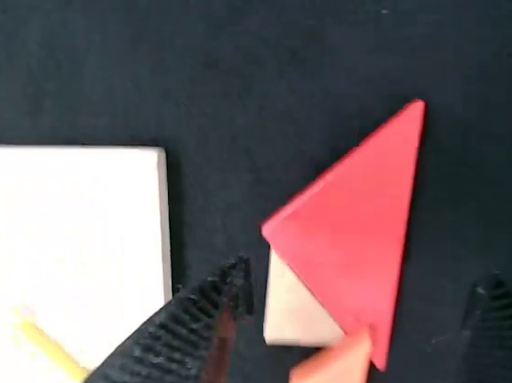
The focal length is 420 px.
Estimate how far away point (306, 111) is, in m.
0.14
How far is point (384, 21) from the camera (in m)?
0.13
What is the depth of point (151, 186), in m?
0.15
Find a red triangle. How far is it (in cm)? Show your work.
Position in the image: (359, 229)
Edges: (272, 215), (404, 235)
Span in the image = √((404 - 272)² + (235 - 215)²) = 134 px
Physical span ≈ 4.4 cm
Distance from the camera = focal length × physical span / span in the image = 420 × 4.4 / 134 = 13.8 cm
